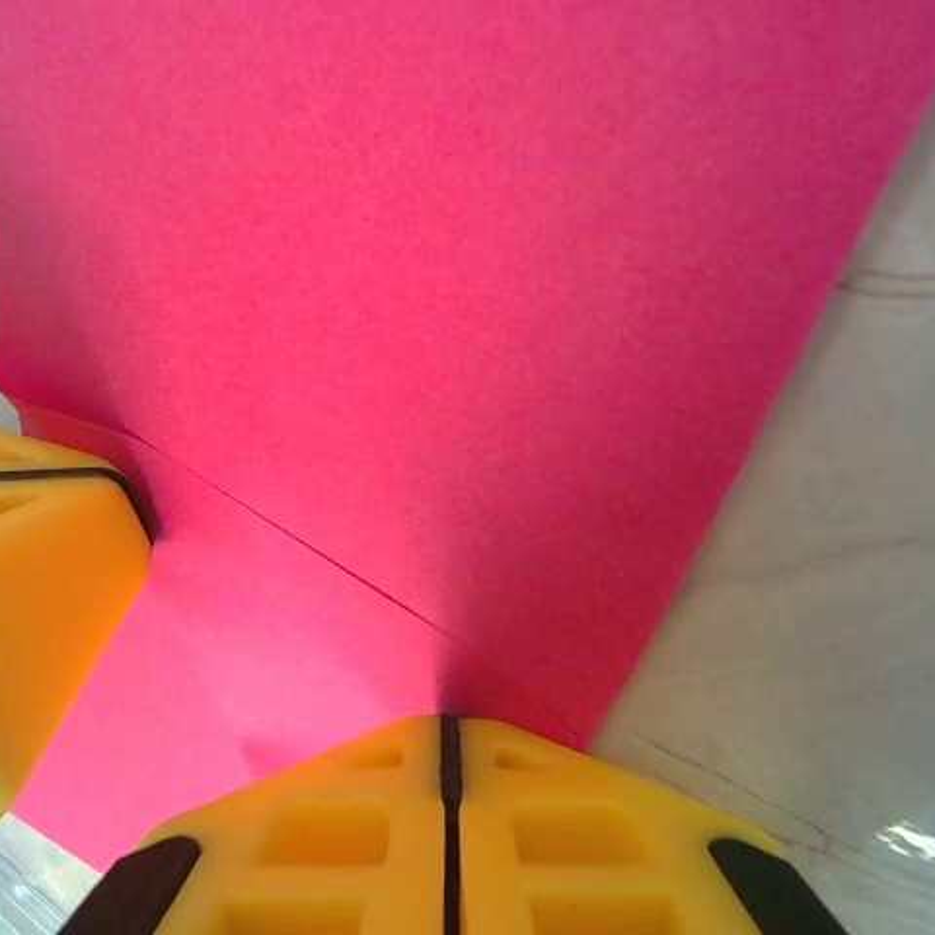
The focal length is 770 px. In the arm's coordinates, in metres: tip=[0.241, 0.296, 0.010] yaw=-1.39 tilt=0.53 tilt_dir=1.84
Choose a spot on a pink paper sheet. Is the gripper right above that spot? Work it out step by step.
Pink paper sheet: pixel (433, 297)
Going straight down, the gripper lands at: (460, 751)
Gap right in the picture ≈ -0.001 m
Gap up in the picture ≈ 0.057 m
Picture right, in the arm's axes = (cos(yaw), sin(yaw)) = (cos(-1.39), sin(-1.39)) = (0.180, -0.984)
Picture up, in the arm's axes = (-sin(yaw), cos(yaw)) = (0.984, 0.180)
Move = gap right × picture right + gap up × picture up = -0.001 × (0.180, -0.984) + 0.057 × (0.984, 0.180) = (0.056, 0.011) m
Target = tip + move = (0.241, 0.296) + (0.056, 0.011) = (0.297, 0.307) m
Distance to move = √(0.056² + 0.011²) = 0.057 m
Lined up (within 0.02 m)? 0.057 ≥ 0.02, so no
